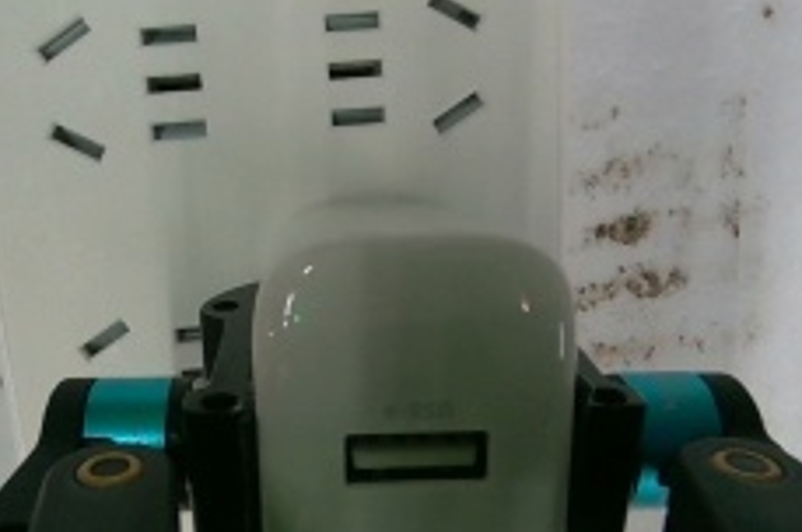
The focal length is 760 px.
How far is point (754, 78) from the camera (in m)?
0.14
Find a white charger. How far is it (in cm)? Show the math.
Pixel: (415, 323)
Edges: (260, 463), (565, 463)
Span in pixels = 565 - 260 = 305 px
Real span ≈ 3.2 cm
Distance = focal length * real span / span in pixels = 760 * 3.2 / 305 = 8.0 cm
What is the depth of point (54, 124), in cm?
10.6
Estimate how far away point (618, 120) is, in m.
0.14
